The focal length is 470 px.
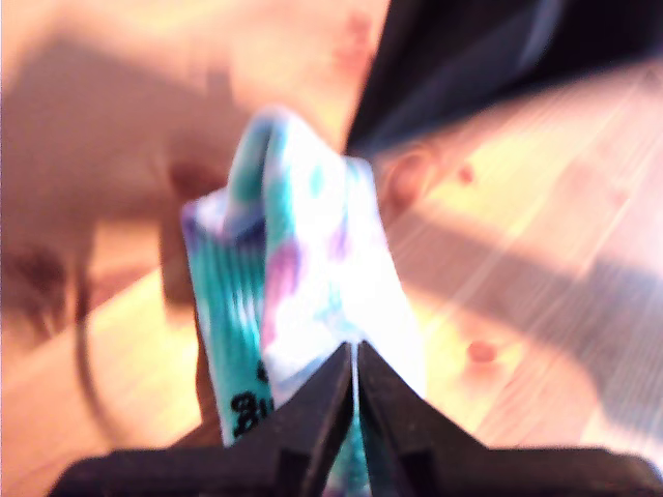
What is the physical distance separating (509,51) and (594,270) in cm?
22.0

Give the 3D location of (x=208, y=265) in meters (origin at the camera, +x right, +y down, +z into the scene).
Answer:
(-0.053, 0.003, 0.184)

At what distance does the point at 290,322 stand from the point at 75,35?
0.576 feet

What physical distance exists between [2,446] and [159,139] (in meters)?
0.128

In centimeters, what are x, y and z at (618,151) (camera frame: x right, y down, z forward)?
(20.2, -7.8, 34.5)

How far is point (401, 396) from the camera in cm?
9.7

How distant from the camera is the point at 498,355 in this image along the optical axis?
235 mm

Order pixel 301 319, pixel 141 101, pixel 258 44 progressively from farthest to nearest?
pixel 258 44, pixel 141 101, pixel 301 319

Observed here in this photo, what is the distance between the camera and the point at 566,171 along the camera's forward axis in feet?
1.020

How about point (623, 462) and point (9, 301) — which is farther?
point (9, 301)

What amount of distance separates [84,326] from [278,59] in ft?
0.536

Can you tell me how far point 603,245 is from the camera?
0.298m

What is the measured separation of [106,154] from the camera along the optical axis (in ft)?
0.632

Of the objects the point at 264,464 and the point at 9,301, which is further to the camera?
the point at 9,301

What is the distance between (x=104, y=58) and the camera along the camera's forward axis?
0.209 m

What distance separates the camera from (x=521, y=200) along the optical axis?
11.17 inches

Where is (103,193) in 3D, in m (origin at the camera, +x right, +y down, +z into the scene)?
(-0.095, -0.026, 0.186)

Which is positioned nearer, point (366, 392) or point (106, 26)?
point (366, 392)

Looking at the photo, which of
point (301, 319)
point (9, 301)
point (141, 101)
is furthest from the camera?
point (141, 101)

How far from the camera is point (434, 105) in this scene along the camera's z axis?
0.119 metres

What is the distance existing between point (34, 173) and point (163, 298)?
6.8 centimetres

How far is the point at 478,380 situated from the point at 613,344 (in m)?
0.101

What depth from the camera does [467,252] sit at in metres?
0.252
